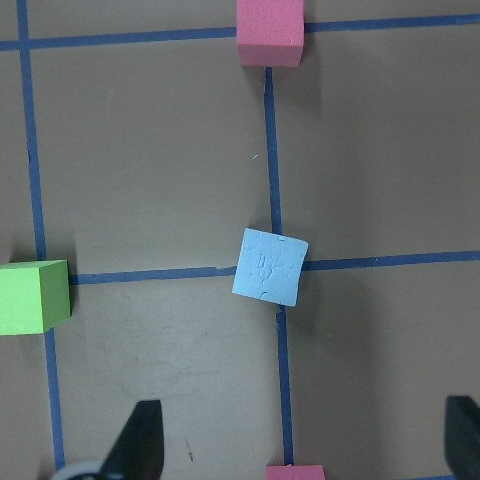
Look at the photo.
Is the top block at pixel 269,24 left or right of the robot hand? -> left
Please tell me how far I should go up or down in the tool frame to center on the top block at pixel 269,24. -> up 21.7 centimeters
what's the forward distance to the top block at pixel 269,24 from the fingertips along the tool axis -> around 26.8 centimeters
